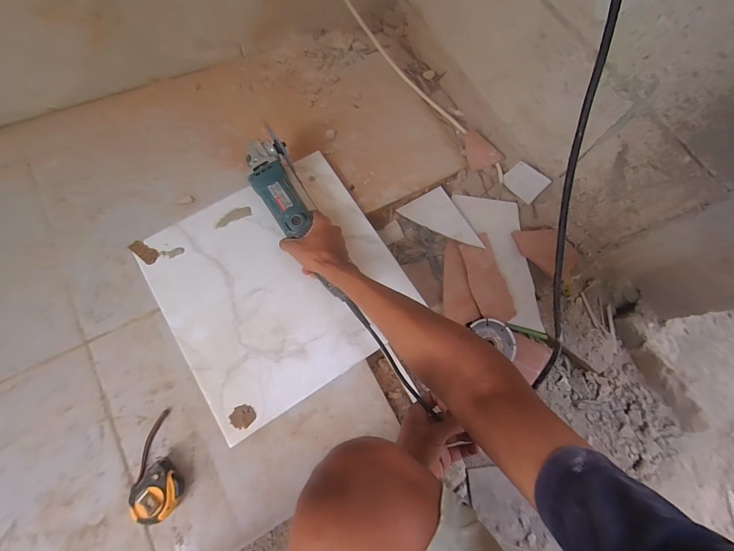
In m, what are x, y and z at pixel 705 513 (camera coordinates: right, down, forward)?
(0.614, 0.432, 0.583)

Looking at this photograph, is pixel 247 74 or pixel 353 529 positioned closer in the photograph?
pixel 353 529

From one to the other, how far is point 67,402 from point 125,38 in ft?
2.212

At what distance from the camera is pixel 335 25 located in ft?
2.621

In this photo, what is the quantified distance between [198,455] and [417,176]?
656 millimetres

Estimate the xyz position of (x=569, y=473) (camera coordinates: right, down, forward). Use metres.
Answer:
(0.140, 0.136, 0.221)

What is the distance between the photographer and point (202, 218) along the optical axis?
60.6 centimetres

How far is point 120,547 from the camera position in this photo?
0.477m

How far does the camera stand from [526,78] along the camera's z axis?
58.9 centimetres

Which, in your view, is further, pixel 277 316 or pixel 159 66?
pixel 159 66

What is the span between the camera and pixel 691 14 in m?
0.373

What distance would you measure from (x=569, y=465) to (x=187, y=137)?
815 mm

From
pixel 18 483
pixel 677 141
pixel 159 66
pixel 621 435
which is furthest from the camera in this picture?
pixel 159 66

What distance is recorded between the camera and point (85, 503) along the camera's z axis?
48.4 cm

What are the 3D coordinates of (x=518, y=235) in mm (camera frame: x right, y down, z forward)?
(301, -81, 642)

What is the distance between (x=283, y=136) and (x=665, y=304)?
79.7 cm

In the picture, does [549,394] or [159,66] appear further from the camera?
[159,66]

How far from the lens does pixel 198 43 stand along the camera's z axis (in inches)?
25.87

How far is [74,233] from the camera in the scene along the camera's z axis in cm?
60.1

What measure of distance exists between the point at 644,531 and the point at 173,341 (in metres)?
0.620

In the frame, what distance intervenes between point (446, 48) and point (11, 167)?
3.101 feet

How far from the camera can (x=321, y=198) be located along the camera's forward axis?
63.3 centimetres

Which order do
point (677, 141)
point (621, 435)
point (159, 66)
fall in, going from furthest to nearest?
point (159, 66)
point (621, 435)
point (677, 141)
